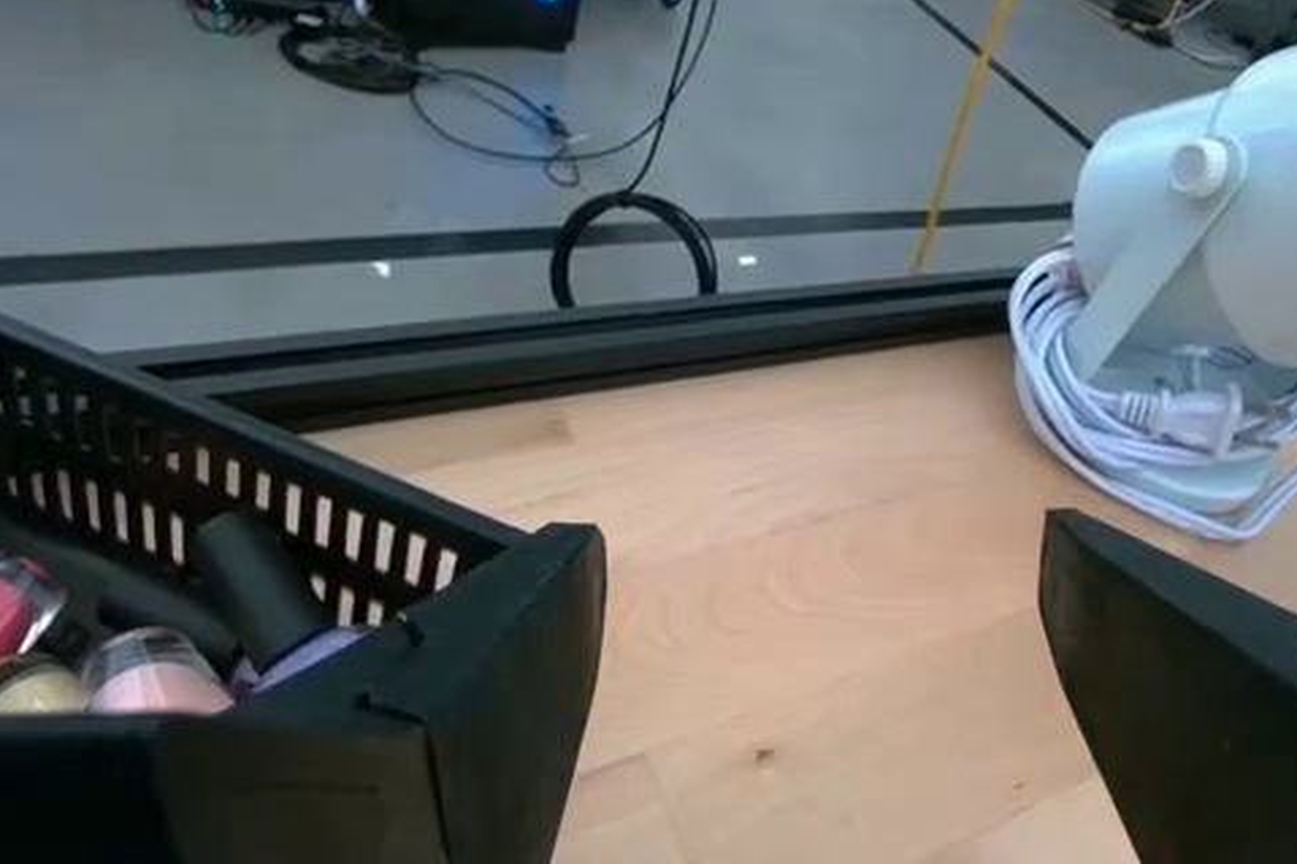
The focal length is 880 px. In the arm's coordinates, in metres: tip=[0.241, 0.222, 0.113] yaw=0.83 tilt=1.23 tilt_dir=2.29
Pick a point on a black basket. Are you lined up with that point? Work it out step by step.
Black basket: at (123, 475)
Going straight down, the gripper lands: below the picture
Gap right in the picture ≈ -0.120 m
Gap up in the picture ≈ 0.056 m
Picture right, in the arm's axes = (cos(yaw), sin(yaw)) = (cos(0.83), sin(0.83)) = (0.675, 0.738)
Picture up, in the arm's axes = (-sin(yaw), cos(yaw)) = (-0.738, 0.675)
Move = gap right × picture right + gap up × picture up = -0.120 × (0.675, 0.738) + 0.056 × (-0.738, 0.675) = (-0.122, -0.051) m
Goal = tip + move = (0.241, 0.222) + (-0.122, -0.051) = (0.119, 0.171) m
Length of the move = √((-0.122)² + (-0.051)²) = 0.132 m
Lined up (within 0.02 m)? 0.132 ≥ 0.02, so no
